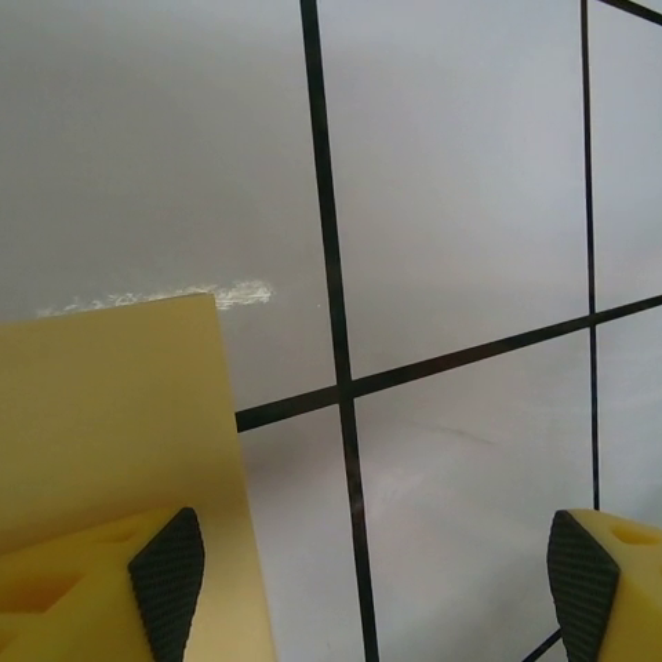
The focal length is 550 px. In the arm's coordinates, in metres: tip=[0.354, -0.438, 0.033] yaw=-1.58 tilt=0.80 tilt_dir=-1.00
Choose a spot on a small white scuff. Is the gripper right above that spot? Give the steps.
Small white scuff: pixel (248, 293)
Spot straight below the gripper: (302, 497)
Error right in the image: about -0.011 m
Error up in the image: about 0.042 m
Image right, in the arm's axes = (cos(yaw), sin(yaw)) = (cos(-1.58), sin(-1.58)) = (-0.009, -1.000)
Image up, in the arm's axes = (-sin(yaw), cos(yaw)) = (1.000, -0.009)
Move = error right * image right + error up * image up = -0.011 * (-0.009, -1.000) + 0.042 * (1.000, -0.009) = (0.042, 0.011) m
Target = tip + move = (0.354, -0.438) + (0.042, 0.011) = (0.396, -0.427) m
Length of the move = sqrt(0.042^2 + 0.011^2) = 0.043 m
Lined up (within 0.02 m)? 0.043 >= 0.02, so no
